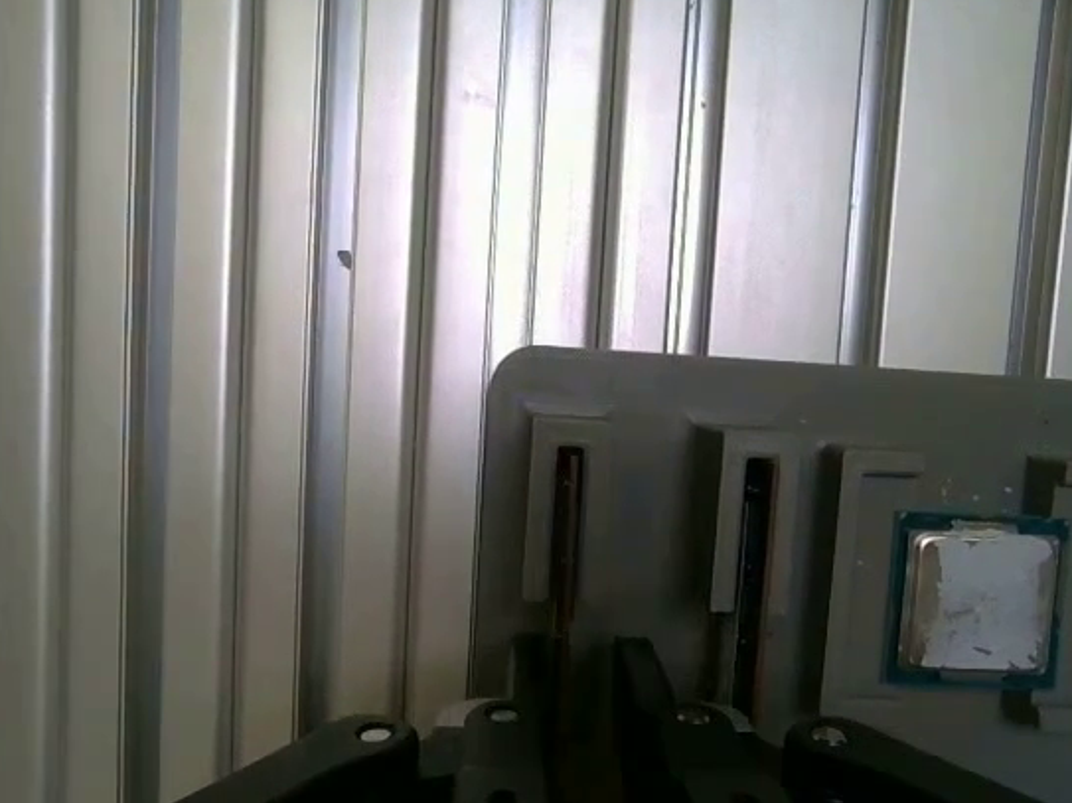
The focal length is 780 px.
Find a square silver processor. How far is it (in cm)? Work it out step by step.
Position in the image: (982, 583)
Edge pixels: (905, 592), (1054, 607)
Apparent size = sqrt((1054 - 905)^2 + (607 - 592)^2) = 150 px
Actual size ≈ 3.1 cm
Distance from the camera = focal length * actual size / apparent size = 780 * 3.1 / 150 = 16.1 cm
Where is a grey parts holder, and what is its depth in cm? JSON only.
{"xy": [709, 508], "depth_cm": 16.0}
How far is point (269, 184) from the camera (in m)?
0.170
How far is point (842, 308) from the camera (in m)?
0.174
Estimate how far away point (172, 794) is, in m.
0.181
